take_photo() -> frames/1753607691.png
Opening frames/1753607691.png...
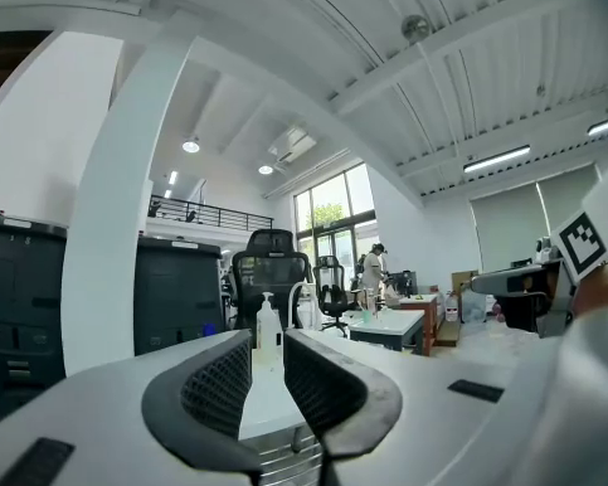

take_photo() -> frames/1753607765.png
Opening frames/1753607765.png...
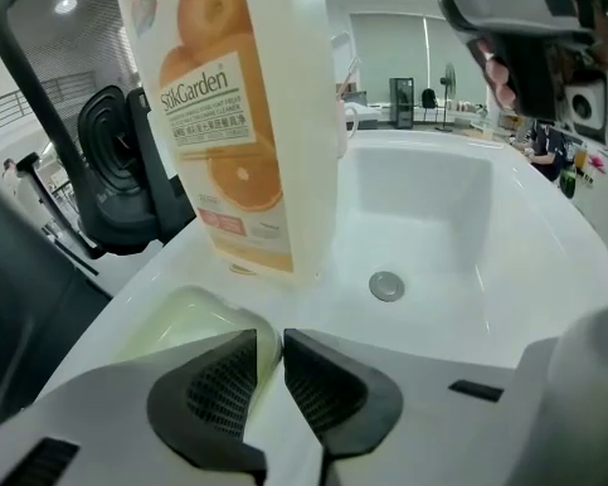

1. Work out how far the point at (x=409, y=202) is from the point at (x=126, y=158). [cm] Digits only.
62.7
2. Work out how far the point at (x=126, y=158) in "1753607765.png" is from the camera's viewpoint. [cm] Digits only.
29.8
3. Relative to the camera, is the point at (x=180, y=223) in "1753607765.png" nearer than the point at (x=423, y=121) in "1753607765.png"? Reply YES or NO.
YES
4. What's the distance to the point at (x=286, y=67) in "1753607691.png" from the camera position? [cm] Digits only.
131.2
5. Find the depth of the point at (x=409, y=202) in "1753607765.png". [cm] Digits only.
36.4
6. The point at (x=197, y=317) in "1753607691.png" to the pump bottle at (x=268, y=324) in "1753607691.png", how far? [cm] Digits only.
39.8
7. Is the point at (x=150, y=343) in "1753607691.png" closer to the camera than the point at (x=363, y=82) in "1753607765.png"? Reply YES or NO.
YES
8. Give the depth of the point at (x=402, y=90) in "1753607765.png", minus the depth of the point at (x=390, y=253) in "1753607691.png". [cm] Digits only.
-193.9
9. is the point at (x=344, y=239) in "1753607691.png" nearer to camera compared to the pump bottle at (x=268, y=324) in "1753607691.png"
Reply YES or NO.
NO
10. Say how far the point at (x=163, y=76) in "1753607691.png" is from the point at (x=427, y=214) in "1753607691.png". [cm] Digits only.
557.4
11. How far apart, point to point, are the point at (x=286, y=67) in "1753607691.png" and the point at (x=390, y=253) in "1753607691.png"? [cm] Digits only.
487.8
